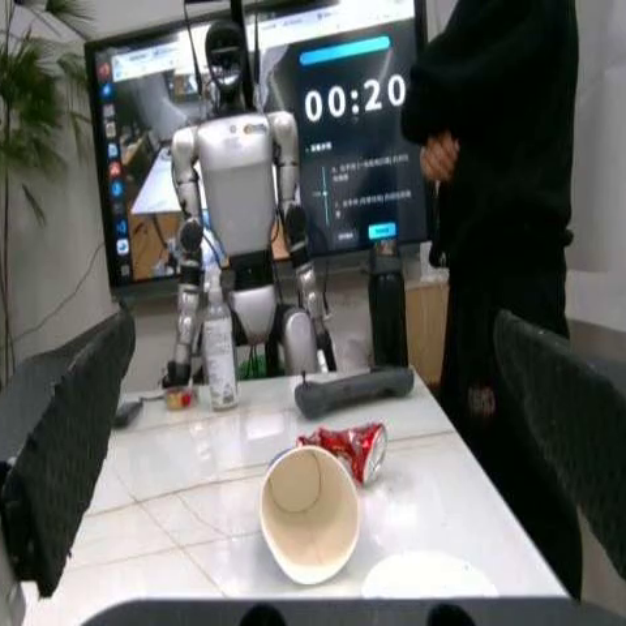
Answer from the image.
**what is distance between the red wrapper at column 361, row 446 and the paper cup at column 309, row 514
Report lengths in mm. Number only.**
123

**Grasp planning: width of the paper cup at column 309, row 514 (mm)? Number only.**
89

